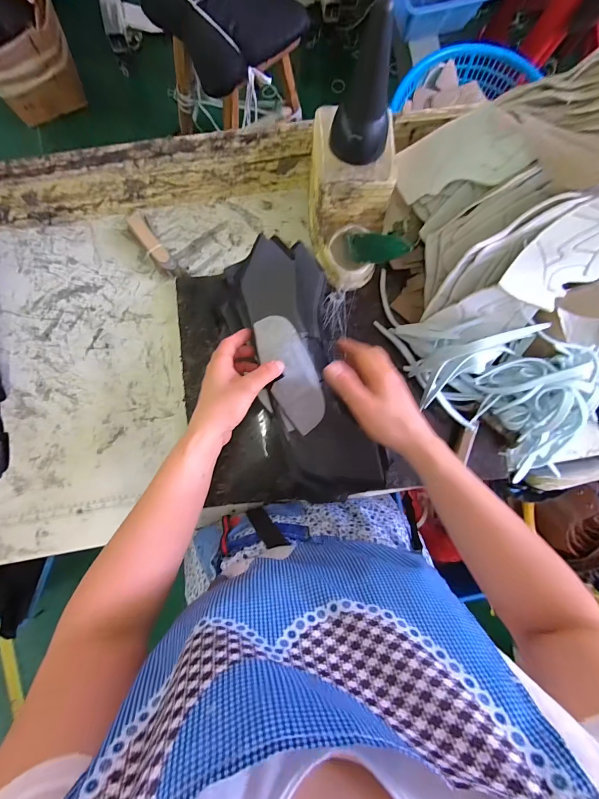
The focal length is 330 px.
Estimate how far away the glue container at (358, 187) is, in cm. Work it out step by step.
Edges: (336, 107), (324, 269)
True size ≈ 22.8 cm
Size in the image = √((336 - 324)² + (269 - 107)²) = 162 px
Distance = focal length · true size / size in the image = 330 · 22.8 / 162 = 46.4 cm
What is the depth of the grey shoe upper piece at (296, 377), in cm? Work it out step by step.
Edges: (263, 317), (314, 428)
True size ≈ 14.5 cm
Size in the image = √((314 - 263)² + (428 - 317)²) = 122 px
Distance = focal length · true size / size in the image = 330 · 14.5 / 122 = 39.2 cm
